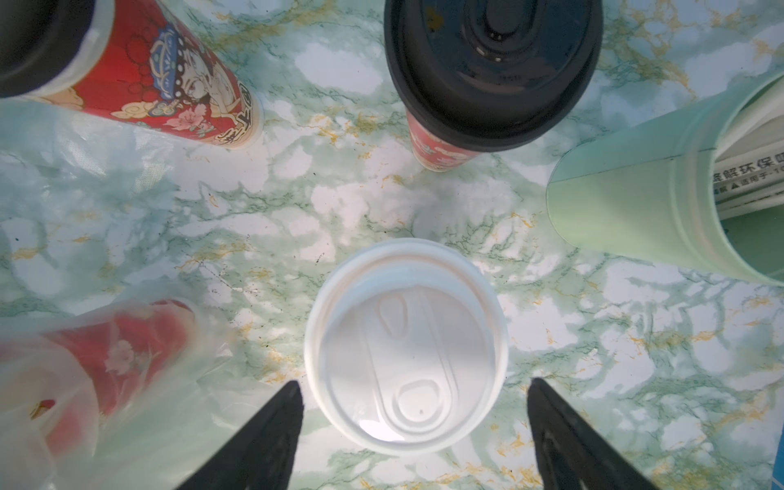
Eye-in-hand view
fingertip approach offset of the white-lidded cup at (434, 395):
1.6 cm
the white-lidded cup at (434, 395) lateral side vs the fingertips:
right
